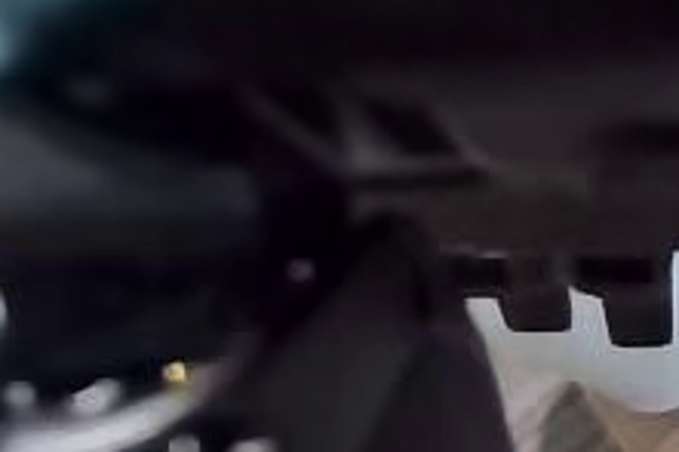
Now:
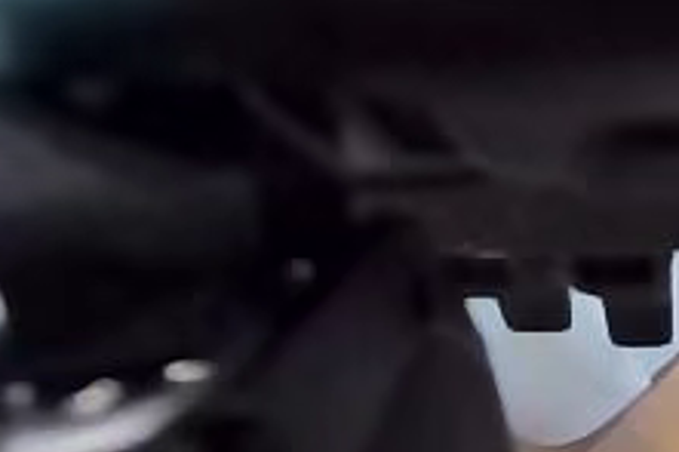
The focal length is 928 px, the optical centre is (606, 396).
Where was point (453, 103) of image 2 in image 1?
on the gripper
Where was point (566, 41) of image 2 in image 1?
on the gripper
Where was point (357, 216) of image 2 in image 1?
on the gripper
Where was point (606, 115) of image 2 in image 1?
on the gripper
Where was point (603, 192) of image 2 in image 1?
on the gripper
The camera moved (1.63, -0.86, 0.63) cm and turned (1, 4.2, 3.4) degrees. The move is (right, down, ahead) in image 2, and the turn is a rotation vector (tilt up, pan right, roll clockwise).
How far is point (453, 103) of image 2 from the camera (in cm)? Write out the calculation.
In image 1: it moves with the camera, so can't triangulate
Depth by eye ≈ 5.7 cm
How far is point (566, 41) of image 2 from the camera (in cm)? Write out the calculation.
In image 1: it moves with the camera, so can't triangulate
Depth by eye ≈ 5.5 cm
